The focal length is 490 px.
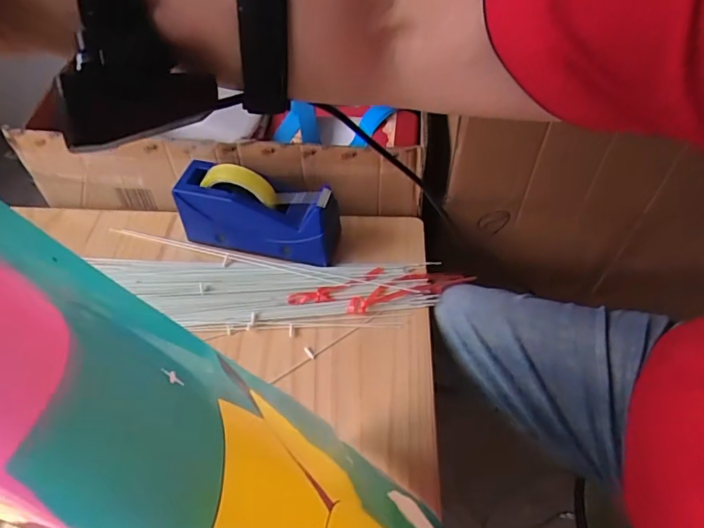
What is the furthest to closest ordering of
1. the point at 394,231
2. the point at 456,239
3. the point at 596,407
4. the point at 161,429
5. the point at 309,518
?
the point at 456,239 → the point at 394,231 → the point at 596,407 → the point at 309,518 → the point at 161,429

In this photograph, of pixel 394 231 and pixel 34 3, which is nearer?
pixel 34 3

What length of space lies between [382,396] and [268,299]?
187 mm

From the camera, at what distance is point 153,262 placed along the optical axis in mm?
659

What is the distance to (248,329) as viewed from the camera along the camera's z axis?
1.948 ft

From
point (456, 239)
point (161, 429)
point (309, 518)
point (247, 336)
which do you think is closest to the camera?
point (161, 429)

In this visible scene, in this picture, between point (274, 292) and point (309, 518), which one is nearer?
point (309, 518)

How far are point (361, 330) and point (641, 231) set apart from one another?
0.485 metres

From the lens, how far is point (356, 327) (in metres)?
0.596

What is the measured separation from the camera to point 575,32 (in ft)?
0.663

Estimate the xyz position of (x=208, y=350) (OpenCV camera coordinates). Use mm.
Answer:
(-103, 62, 354)

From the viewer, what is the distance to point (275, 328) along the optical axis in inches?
23.51

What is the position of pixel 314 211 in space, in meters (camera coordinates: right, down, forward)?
(-0.045, -0.063, 0.588)

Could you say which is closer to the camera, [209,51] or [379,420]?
[209,51]

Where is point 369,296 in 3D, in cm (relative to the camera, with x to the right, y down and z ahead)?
(2.2, 4.0, 61.2)

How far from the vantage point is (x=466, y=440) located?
1.004 meters

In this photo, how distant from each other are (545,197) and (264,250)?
0.412m

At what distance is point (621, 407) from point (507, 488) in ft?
1.761

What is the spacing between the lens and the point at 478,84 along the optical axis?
0.821ft

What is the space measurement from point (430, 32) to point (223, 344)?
17.58 inches

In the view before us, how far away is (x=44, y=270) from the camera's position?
23.1 cm

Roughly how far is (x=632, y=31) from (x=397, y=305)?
1.429ft

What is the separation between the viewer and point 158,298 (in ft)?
2.005
